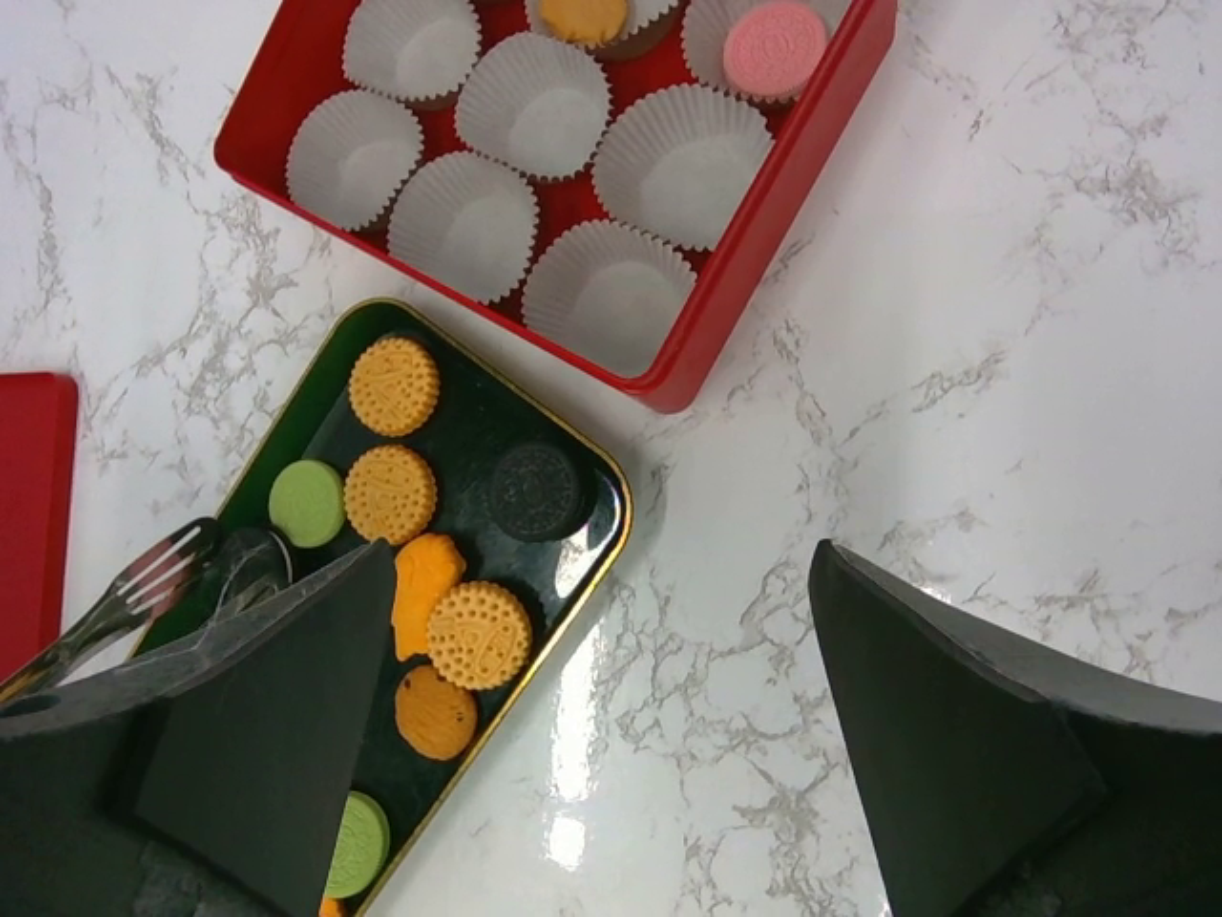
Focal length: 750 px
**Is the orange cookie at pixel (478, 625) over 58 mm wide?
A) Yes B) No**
B) No

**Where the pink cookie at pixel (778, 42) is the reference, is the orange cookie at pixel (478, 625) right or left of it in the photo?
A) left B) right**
A) left

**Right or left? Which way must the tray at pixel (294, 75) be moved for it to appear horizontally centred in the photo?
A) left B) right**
B) right

